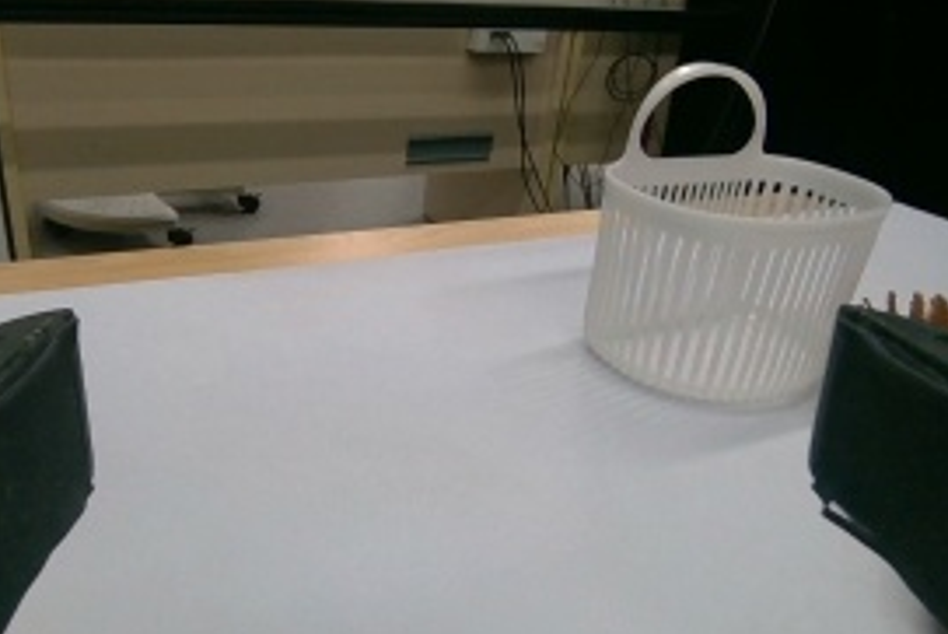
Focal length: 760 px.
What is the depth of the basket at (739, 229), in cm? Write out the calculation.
Actual size: about 11.9 cm
Edge pixels: (605, 192), (851, 292)
Size in pixels = sqrt((851 - 605)^2 + (292 - 192)^2) = 266 px
Depth = focal length * actual size / size in pixels = 760 * 11.9 / 266 = 34.0 cm
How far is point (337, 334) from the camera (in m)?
0.39
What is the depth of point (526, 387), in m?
0.36
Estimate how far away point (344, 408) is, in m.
0.34
